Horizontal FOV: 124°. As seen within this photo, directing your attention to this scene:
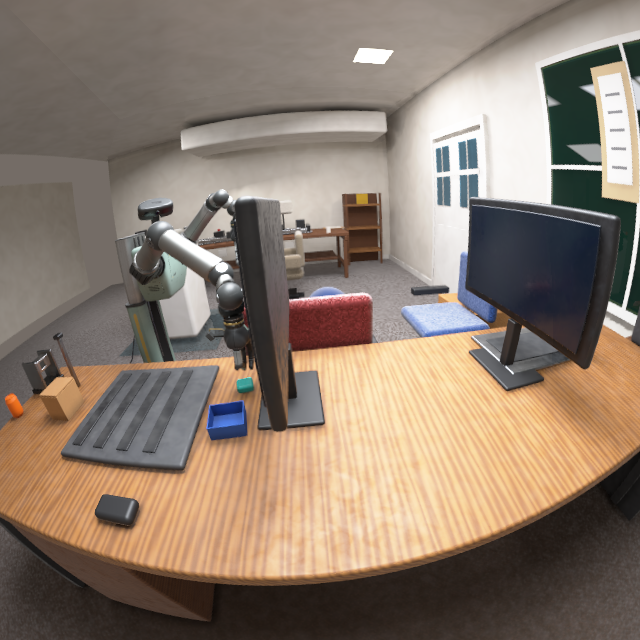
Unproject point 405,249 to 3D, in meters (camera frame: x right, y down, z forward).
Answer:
(1.566, -1.291, 5.181)

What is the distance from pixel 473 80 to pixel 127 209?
21.526ft

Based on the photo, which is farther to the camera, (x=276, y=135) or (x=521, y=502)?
(x=276, y=135)

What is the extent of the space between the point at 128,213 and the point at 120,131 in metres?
2.230

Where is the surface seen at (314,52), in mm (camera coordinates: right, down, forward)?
(-57, -2779, 2199)

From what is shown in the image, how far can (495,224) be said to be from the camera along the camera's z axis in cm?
83.2

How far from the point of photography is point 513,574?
28.19 inches

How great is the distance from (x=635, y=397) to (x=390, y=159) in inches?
225.45

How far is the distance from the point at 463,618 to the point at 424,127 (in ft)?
16.272

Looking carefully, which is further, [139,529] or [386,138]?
[386,138]

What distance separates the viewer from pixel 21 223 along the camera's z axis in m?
3.751

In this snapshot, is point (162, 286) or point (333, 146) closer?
point (162, 286)

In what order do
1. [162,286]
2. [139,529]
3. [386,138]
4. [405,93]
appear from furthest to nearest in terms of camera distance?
[386,138], [405,93], [162,286], [139,529]

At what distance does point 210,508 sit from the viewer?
506mm

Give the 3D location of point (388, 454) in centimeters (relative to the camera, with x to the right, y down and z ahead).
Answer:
(16.0, 31.3, 63.1)

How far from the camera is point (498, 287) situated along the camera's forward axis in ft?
2.856

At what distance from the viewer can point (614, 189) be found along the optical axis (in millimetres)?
1030

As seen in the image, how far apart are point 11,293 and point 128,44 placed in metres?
5.418

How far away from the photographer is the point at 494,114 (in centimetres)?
201.7

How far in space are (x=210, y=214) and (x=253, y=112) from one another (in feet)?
13.132

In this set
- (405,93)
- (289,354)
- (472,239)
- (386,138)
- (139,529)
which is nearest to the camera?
(139,529)

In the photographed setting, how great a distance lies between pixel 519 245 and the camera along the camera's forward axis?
730mm

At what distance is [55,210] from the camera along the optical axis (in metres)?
4.835
